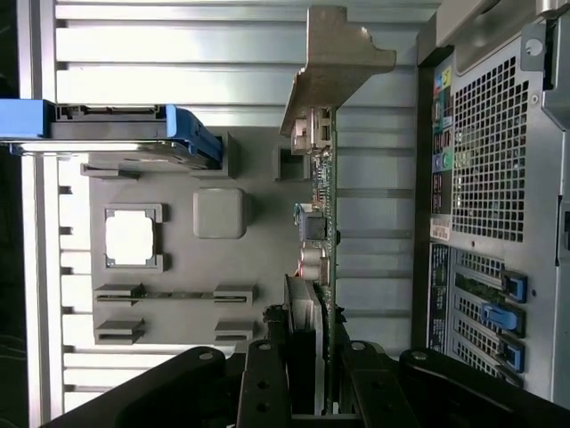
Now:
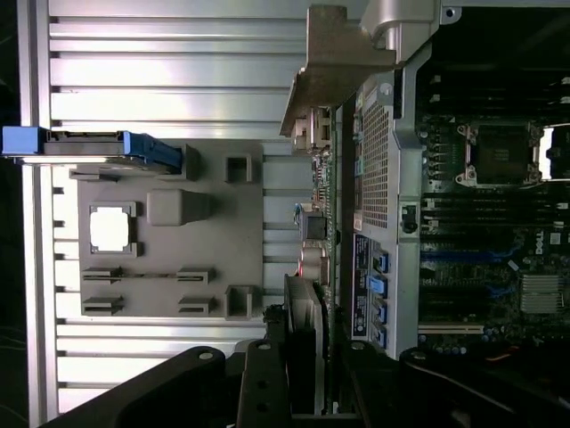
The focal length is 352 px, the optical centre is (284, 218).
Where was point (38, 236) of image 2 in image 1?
[41, 246]
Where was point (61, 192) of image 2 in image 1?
[69, 191]
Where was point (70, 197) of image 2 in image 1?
[81, 198]
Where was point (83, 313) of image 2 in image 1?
[97, 342]
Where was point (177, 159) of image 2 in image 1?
[218, 150]
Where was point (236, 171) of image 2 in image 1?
[289, 166]
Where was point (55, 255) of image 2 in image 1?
[62, 269]
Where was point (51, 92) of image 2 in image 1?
[56, 69]
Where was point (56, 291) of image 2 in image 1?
[63, 312]
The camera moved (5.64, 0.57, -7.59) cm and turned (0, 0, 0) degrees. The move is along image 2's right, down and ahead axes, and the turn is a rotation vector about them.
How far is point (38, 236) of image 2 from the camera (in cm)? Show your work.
In image 1: (41, 246)
Lens distortion: small
Corrected for the turn = (41, 246) rotated by (0, 0, 0) degrees = (41, 246)
Disparity in y = 246 - 236 = 10 px
Pixels from centre = 246 - 218 = 28 px
Depth = (focal length × move down - pixels from centre × move ahead) / disparity = (352 × 0.57 - 28 × (-7.59)) / 10 = (200.64 - (-212.52)) / 10 = 413.16 / 10 = 41.3 cm
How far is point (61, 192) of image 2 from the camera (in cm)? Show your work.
In image 1: (69, 191)
Lens distortion: small
Corrected for the turn = (69, 191) rotated by (0, 0, 0) degrees = (69, 191)
Disparity in x = 69 - 61 = 8 px, too small to triangulate
Estimated depth ≈ 42.2 cm
